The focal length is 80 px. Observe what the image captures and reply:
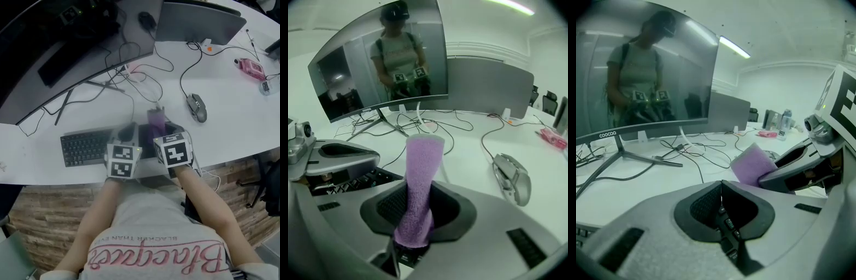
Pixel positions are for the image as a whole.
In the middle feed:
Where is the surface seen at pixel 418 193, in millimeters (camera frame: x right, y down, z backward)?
(-11, 63, -86)

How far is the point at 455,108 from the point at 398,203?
0.44m

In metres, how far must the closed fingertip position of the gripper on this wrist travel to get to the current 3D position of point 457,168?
0.11

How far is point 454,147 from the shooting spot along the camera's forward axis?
0.728 feet

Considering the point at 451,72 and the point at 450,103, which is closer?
the point at 451,72

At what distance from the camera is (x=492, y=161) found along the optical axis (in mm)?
175

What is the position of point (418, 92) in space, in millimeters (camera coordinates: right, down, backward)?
(-27, -155, -244)

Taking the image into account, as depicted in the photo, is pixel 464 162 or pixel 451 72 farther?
pixel 451 72

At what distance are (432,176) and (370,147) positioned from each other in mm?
256

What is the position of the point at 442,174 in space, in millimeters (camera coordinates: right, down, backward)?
(32, 71, -166)

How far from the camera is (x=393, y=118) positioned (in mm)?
421

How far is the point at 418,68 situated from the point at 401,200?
0.994ft

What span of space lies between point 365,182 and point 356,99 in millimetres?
313

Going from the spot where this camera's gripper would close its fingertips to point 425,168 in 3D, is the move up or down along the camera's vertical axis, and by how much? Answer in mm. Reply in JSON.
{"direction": "up", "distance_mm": 19}

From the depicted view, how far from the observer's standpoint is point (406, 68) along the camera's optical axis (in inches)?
7.64

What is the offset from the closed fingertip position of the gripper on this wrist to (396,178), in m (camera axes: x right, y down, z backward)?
(-0.038, 0.015, -0.027)

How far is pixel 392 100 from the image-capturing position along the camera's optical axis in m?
0.26

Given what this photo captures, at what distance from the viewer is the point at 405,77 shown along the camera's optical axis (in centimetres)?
21.3

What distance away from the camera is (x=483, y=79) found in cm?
27.2

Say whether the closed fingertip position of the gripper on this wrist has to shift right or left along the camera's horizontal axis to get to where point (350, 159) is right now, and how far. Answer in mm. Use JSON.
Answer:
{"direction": "left", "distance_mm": 78}

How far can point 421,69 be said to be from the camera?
19.9 cm

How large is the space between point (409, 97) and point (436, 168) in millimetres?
244

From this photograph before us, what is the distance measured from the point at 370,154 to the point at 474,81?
438 millimetres

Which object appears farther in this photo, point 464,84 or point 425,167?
point 464,84

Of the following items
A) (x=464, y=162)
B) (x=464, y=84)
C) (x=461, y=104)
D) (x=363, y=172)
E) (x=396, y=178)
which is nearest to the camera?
(x=363, y=172)

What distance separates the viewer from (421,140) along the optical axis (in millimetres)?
107

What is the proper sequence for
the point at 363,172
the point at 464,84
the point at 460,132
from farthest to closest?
the point at 464,84 → the point at 460,132 → the point at 363,172
